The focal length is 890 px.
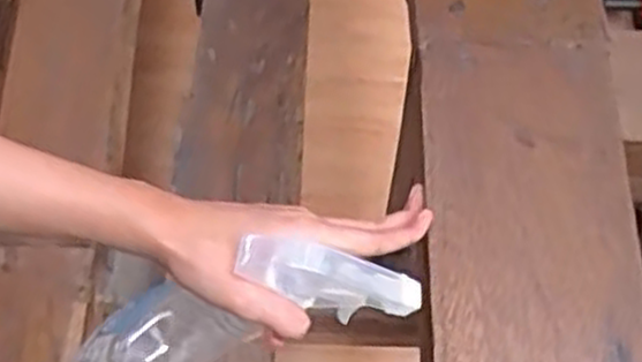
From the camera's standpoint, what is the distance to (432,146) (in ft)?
1.643

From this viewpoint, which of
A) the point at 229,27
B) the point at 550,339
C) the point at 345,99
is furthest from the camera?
the point at 345,99

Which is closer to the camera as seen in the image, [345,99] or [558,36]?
[558,36]

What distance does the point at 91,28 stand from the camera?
0.926m

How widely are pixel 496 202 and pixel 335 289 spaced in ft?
0.384

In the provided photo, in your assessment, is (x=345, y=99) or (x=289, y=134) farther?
(x=345, y=99)

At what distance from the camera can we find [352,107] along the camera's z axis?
1.693m

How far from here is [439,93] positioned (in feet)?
1.709

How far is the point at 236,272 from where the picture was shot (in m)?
0.420

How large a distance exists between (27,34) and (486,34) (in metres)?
0.567

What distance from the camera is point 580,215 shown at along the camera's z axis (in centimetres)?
48.5

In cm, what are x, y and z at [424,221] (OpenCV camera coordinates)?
(5.6, 2.2, 47.3)

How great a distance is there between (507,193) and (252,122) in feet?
1.505

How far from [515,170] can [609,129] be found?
0.058m

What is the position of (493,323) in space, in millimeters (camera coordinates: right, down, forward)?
(90, 74, 455)

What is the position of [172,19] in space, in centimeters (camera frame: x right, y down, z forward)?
(-28.1, -30.7, 170.3)

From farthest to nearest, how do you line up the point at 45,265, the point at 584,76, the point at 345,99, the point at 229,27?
the point at 345,99, the point at 229,27, the point at 45,265, the point at 584,76

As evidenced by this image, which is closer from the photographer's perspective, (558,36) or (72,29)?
(558,36)

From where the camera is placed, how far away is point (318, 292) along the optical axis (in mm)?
428

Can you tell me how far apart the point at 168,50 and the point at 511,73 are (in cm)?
127.6

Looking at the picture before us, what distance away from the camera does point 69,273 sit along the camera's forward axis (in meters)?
0.836

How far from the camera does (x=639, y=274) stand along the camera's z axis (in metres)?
0.471

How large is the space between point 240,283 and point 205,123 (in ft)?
1.656
